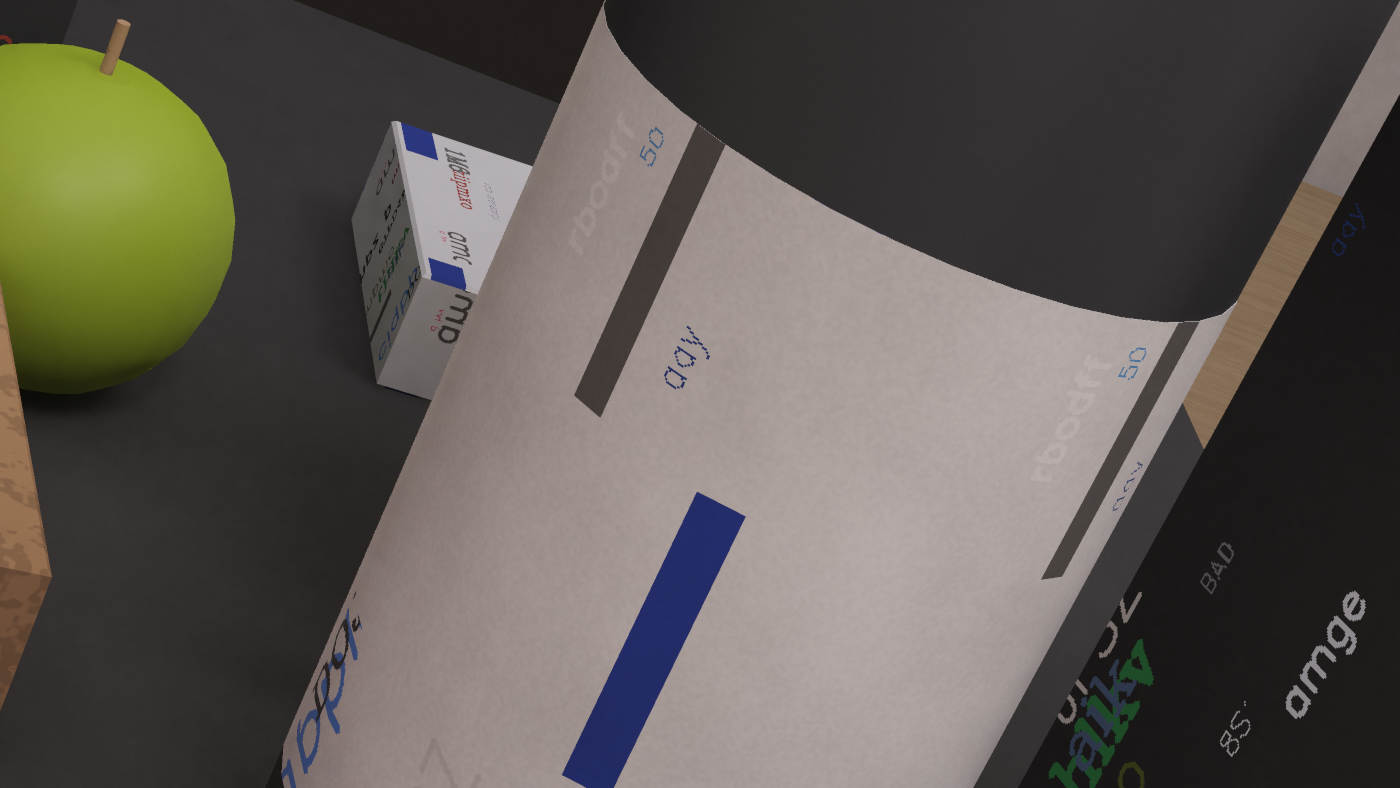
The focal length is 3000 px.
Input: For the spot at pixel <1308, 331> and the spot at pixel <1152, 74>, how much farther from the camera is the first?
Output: 83 mm
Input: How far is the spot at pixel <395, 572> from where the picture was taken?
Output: 386 mm
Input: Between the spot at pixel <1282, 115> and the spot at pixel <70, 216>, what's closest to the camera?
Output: The spot at pixel <1282, 115>
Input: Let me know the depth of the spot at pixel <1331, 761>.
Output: 399 mm
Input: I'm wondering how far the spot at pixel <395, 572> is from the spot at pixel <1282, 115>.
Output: 127 mm
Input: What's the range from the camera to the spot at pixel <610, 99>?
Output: 358 mm
